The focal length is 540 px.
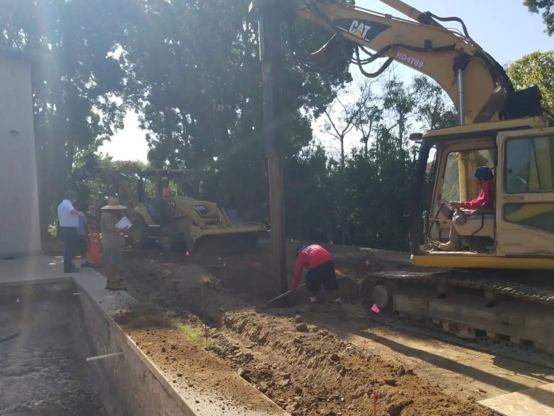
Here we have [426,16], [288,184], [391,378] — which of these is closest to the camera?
[391,378]

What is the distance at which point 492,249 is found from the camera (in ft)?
20.4

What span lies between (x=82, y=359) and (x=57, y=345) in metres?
1.11

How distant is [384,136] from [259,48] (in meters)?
12.7

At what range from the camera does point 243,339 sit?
7.11m

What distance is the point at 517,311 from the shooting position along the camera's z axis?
5.95m

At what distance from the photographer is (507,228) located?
5980 mm

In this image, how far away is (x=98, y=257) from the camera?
12617mm

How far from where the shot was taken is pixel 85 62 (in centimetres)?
2420

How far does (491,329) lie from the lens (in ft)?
20.3

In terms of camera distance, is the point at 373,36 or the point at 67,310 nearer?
the point at 373,36

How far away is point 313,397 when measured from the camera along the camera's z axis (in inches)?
185

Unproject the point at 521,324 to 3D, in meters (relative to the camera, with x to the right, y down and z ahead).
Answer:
(2.69, 1.27, 5.84)

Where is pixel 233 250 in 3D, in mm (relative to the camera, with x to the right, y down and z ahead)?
(-1166, 1148, 14706)

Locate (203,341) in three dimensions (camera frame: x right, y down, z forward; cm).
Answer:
(-92, 167, 681)

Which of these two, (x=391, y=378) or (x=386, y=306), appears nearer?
(x=391, y=378)

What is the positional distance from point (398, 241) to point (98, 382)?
40.6ft

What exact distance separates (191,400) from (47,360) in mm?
5582

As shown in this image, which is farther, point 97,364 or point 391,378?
point 97,364

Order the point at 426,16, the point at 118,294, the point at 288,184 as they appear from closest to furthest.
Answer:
1. the point at 426,16
2. the point at 118,294
3. the point at 288,184

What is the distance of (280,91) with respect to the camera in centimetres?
864

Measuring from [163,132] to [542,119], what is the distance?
65.5 ft

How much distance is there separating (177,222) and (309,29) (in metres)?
8.99
